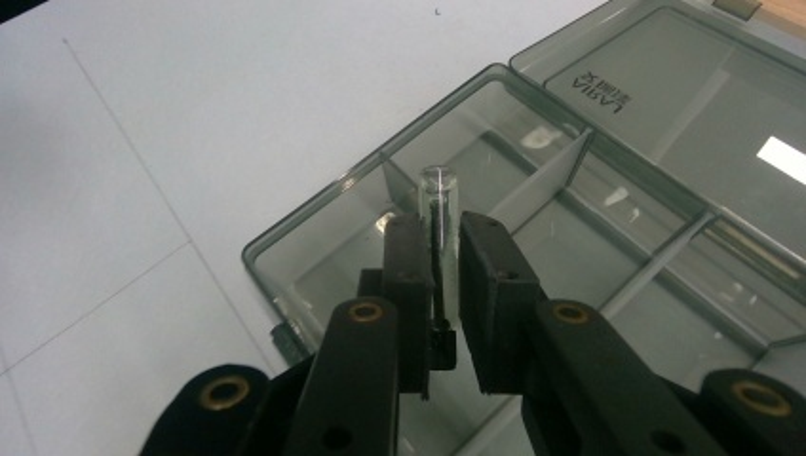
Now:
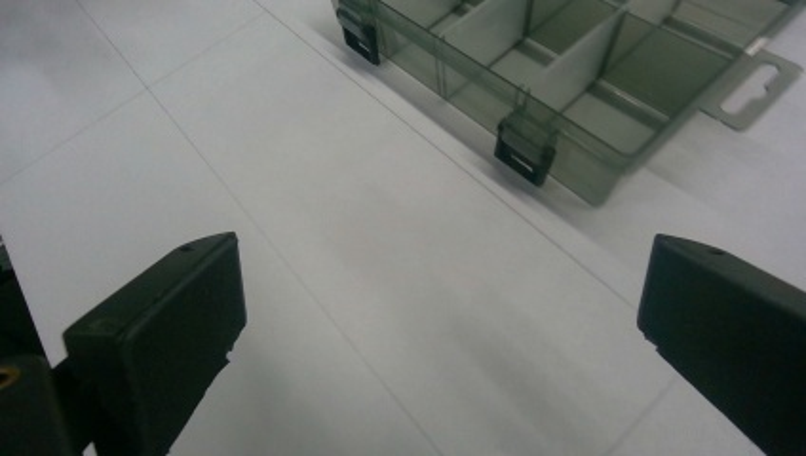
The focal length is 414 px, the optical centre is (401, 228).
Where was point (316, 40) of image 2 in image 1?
[252, 311]
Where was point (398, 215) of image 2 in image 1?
out of view
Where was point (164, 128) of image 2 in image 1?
out of view
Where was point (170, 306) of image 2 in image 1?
on the gripper
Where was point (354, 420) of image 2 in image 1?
out of view
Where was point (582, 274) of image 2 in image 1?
out of view
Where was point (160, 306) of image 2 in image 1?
on the gripper
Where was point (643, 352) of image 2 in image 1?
out of view
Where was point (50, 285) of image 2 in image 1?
out of view
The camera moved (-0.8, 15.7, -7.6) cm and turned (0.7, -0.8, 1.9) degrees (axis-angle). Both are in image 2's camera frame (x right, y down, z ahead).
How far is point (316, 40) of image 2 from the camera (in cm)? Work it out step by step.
Same point in image 1: (252, 311)
Lens distortion: small
Corrected for the turn = (252, 311) rotated by (-0.7, 0.8, -1.9) degrees = (261, 321)
Shift in y = 321 - 40 = 281 px
Pixels from centre = 321 - 228 = 93 px
Depth = (focal length * move down - pixels from centre * move ahead) / shift = (414 * 15.7 - 93 * (-7.6)) / 281 = (6499.8 - (-706.8)) / 281 = 7206.6 / 281 = 25.6 cm
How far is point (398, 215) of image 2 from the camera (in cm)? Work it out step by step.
Same point in image 1: out of view, so can't triangulate
Depth by eye ~ 19.5 cm
